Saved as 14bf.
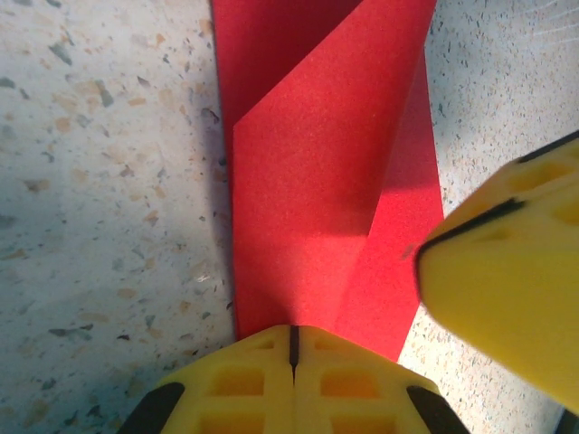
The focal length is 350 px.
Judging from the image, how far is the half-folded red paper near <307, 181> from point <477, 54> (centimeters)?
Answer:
14.4
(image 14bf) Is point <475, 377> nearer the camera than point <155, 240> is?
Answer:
Nope.
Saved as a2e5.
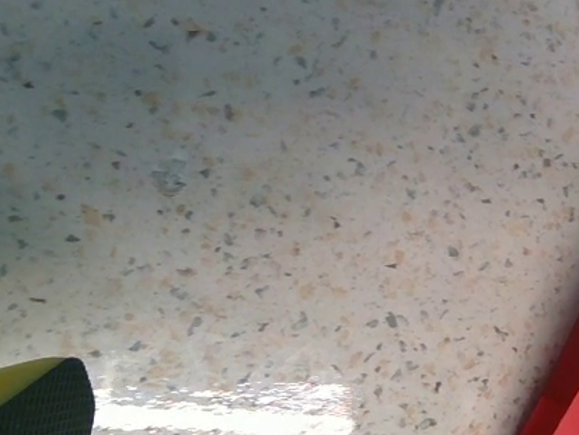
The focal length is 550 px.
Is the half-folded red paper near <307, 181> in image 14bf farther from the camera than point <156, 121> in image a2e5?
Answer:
Nope.
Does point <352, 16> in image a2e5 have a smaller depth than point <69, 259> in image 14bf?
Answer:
Nope.
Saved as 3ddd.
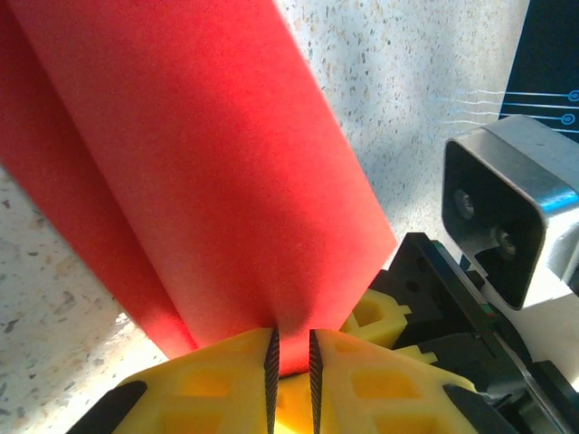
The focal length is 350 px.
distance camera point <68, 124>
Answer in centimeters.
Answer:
6.6
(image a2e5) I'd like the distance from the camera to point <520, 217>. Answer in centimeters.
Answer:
16.0
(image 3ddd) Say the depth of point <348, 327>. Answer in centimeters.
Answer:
12.5
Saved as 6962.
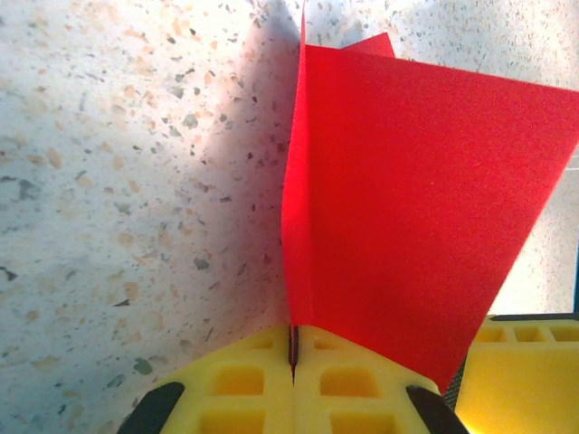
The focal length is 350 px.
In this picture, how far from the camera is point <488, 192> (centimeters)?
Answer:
8.3
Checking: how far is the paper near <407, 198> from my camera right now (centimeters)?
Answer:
8.8
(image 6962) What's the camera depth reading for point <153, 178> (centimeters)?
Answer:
7.9
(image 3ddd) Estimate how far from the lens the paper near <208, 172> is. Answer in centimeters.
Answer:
7.2
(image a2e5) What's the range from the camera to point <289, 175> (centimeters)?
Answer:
13.5
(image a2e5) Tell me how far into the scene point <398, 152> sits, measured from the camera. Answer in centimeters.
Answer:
14.3
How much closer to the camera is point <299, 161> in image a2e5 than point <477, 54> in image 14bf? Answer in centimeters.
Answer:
3.7
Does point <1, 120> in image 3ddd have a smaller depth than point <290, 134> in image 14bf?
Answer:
Yep.
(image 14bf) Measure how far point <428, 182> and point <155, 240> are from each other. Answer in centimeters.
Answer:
10.7
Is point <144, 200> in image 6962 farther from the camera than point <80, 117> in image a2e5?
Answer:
Nope.
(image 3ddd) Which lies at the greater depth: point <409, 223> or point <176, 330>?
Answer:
point <409, 223>
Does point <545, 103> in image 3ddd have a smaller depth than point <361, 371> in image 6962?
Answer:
Nope.
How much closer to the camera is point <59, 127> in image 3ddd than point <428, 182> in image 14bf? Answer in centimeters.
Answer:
7.2
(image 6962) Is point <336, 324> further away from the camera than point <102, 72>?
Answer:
Yep.
